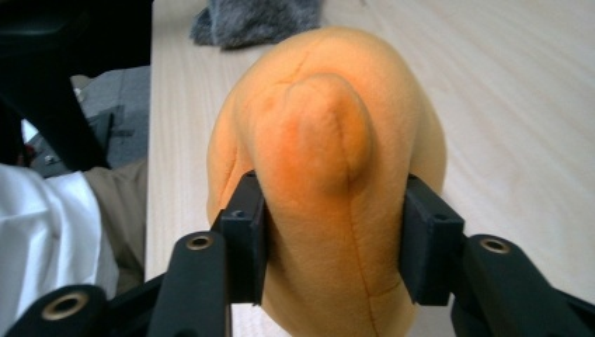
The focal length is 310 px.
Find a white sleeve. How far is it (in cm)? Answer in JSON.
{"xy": [49, 239], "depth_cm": 27.8}
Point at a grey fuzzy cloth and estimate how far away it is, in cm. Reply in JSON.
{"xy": [256, 21], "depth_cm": 32.3}
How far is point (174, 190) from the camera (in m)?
0.24
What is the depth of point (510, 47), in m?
0.28
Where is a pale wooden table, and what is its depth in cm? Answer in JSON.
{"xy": [521, 106], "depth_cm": 23.8}
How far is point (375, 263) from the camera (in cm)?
8.0
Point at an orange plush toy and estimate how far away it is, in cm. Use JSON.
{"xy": [326, 174], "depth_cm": 7.0}
